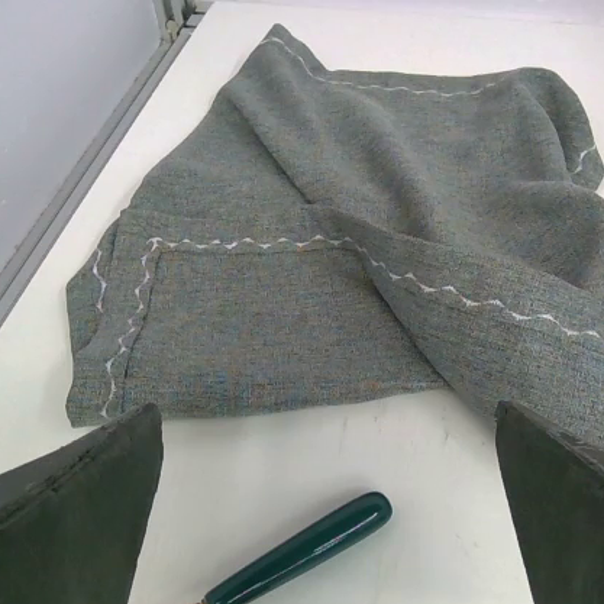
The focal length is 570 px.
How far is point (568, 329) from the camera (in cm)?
23.7
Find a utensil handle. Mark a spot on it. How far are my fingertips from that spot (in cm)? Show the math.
Where the fingertips would meet: at (327, 419), depth ≈ 14.9 cm
Utensil handle: at (296, 558), depth ≈ 22.4 cm
Ahead = object depth - fingertip depth = 22.4 - 14.9 = 7.5 cm
Right of the fingertips ≈ -1.4 cm
Down from the fingertips ≈ 6.5 cm
Distance = sqrt(ahead^2 + right^2 + down^2) = sqrt(7.5^2 + (-1.4)^2 + 6.5^2) = 10.0 cm
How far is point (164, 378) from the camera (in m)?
0.269
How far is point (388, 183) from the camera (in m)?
0.350
